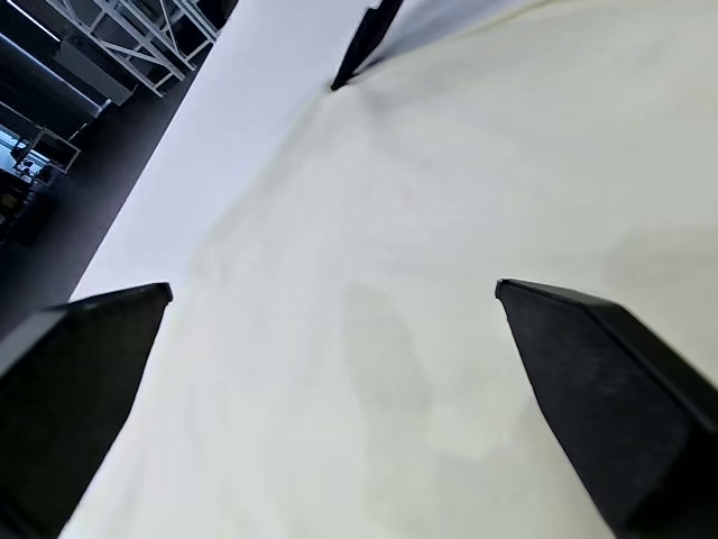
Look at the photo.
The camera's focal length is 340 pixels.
**Need depth of the point at (x=375, y=172) from the camera.**
20.1 cm

**If I'm looking through this camera, how far away is the point at (x=332, y=396)?**
14.3 cm

**What's the distance to the point at (x=252, y=345) from the camera position?**
19.2 cm

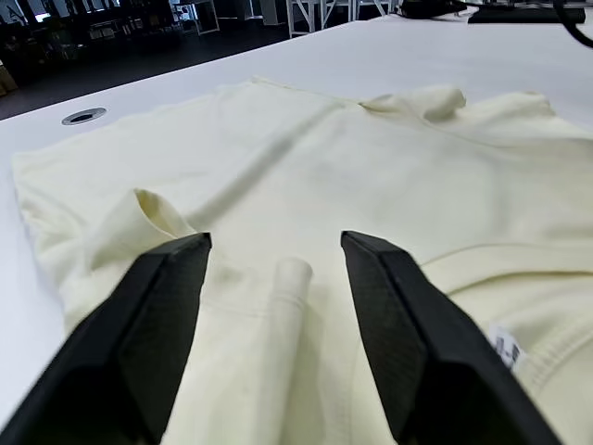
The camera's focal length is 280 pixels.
**Need depth of the point at (x=14, y=159) from the camera.**
31.9 cm

**If I'm looking through this camera, how far away is the point at (x=363, y=254)?**
7.7 cm

**What's the distance to the point at (x=329, y=224) from the camera position?**
18.0 cm

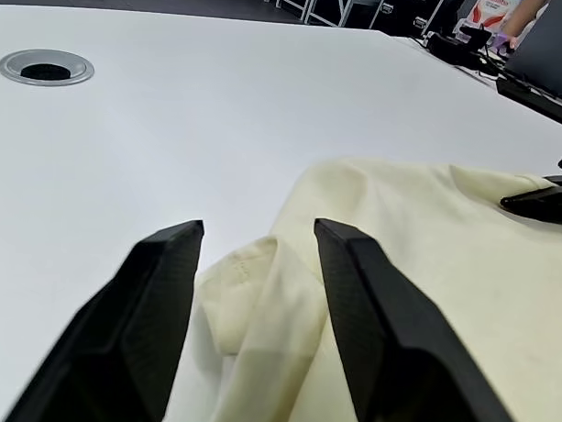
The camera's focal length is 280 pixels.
**Need depth of the point at (x=58, y=73) from the camera.**
21.8 cm

**If I'm looking through this camera, how far away is the point at (x=377, y=244)?**
7.2 cm

**What's the distance to the point at (x=237, y=329) from the camera position?**
10.5 cm

